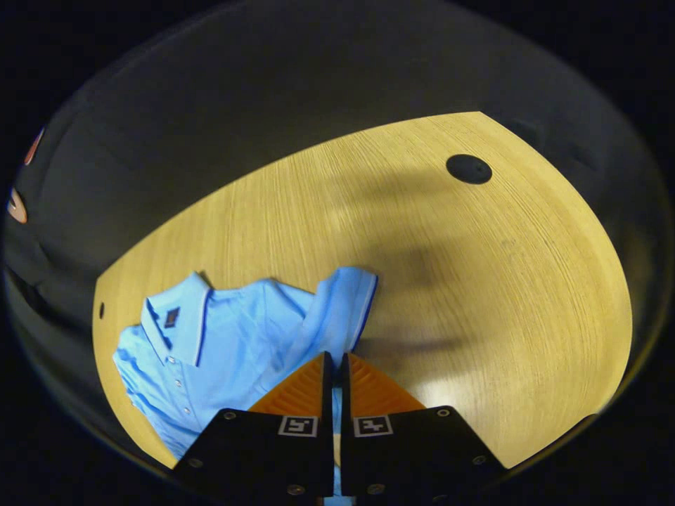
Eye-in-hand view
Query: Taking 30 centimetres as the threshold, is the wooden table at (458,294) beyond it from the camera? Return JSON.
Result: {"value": false}
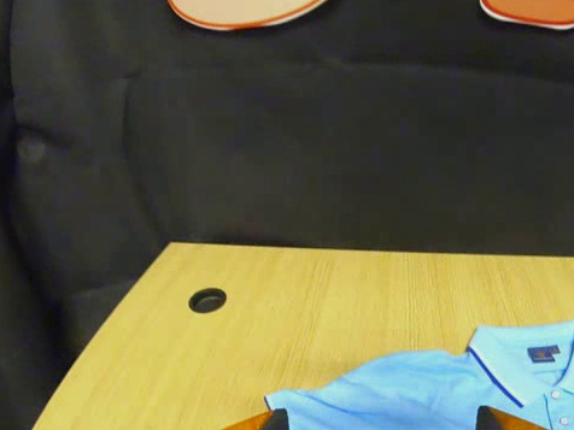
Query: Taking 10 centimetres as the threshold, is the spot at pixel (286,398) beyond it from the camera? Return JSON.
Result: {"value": true}
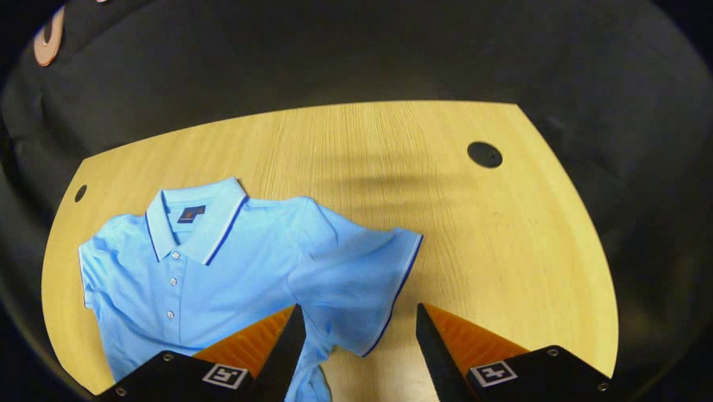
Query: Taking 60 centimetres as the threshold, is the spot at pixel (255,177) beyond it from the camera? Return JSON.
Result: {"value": false}
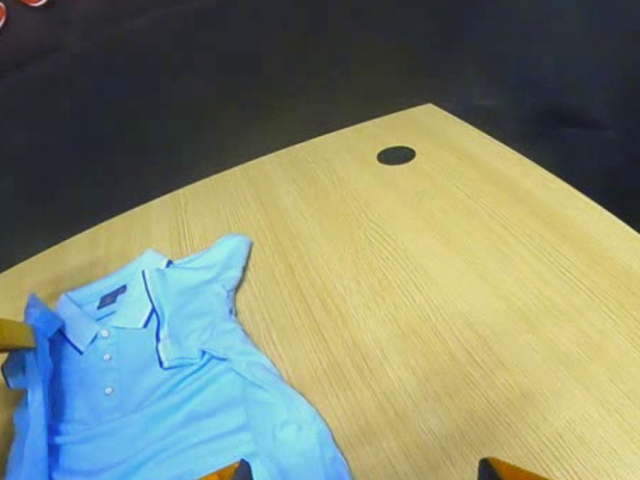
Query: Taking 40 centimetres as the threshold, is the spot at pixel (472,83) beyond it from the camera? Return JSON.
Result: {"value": true}
